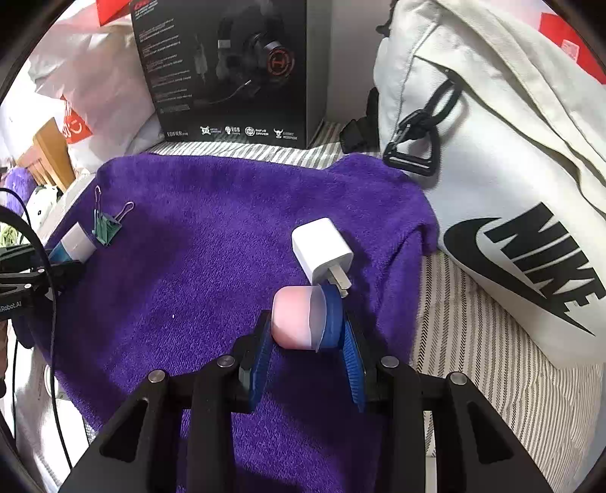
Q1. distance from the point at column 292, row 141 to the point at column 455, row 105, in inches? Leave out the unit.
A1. 7.1

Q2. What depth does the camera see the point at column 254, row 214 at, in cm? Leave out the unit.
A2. 17.0

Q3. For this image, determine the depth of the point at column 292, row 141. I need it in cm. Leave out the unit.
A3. 22.8

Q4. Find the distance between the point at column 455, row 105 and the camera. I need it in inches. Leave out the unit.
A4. 3.1

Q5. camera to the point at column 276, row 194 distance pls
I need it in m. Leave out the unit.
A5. 0.163

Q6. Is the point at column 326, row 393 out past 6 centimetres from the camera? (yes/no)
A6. yes

